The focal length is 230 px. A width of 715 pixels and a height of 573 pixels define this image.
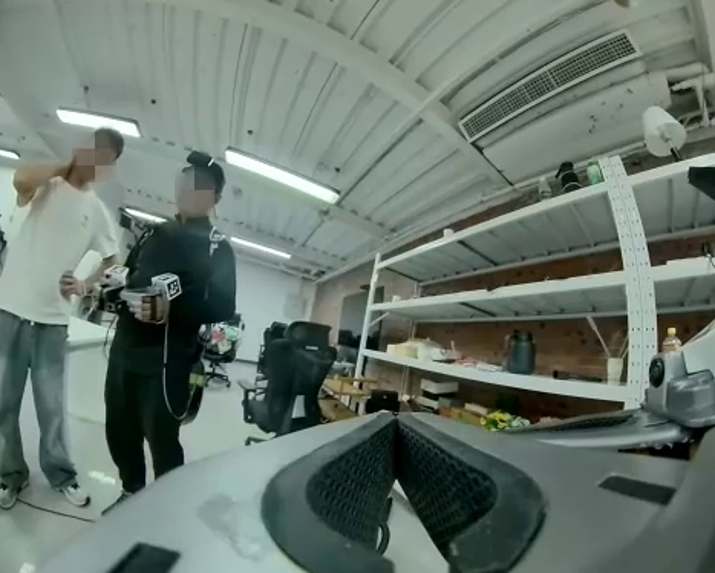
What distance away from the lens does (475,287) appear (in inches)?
74.88

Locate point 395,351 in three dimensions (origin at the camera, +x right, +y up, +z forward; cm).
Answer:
(29.4, -51.3, 175.3)

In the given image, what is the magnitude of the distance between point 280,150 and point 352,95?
1.089 m

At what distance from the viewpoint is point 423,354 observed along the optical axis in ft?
5.163

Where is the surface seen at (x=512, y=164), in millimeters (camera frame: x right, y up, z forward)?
(1164, 972, 1445)

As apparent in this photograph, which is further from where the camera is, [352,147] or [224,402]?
[224,402]

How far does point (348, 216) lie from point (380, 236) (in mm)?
595

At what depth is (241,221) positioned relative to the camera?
14.144 feet

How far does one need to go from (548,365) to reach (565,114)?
163.7cm

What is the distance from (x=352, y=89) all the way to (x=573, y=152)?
1722mm

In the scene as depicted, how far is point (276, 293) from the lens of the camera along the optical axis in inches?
223.05

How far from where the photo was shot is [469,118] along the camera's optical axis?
1317mm

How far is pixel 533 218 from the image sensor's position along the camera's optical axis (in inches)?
40.33

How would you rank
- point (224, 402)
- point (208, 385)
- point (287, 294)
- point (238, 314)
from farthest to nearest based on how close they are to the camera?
point (287, 294) → point (238, 314) → point (208, 385) → point (224, 402)

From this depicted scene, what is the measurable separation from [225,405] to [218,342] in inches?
46.41

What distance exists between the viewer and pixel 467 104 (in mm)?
1397

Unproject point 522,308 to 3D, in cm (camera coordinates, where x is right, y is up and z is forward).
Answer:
(105.1, -13.6, 125.0)

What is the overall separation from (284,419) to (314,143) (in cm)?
245.8

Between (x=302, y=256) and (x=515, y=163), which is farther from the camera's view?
(x=302, y=256)

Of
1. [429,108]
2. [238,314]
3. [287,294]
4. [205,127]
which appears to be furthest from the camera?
[287,294]

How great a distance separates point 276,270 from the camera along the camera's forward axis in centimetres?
575.4

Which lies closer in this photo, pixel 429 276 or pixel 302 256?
pixel 429 276

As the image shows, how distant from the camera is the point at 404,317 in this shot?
2.597m
